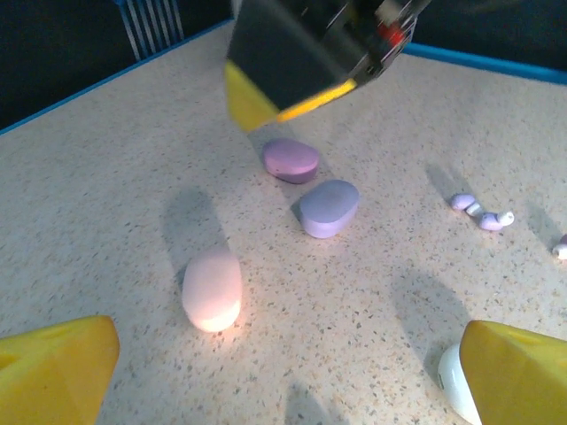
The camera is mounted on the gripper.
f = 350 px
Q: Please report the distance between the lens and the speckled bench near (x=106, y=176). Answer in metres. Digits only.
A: 0.363
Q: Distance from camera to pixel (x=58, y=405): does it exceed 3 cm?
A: Yes.
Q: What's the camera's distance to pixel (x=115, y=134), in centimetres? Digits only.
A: 41.8
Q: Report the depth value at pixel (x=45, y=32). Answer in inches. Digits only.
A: 18.1
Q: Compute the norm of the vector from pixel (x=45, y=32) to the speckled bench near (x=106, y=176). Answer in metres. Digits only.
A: 0.262
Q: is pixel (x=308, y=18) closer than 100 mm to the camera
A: No.
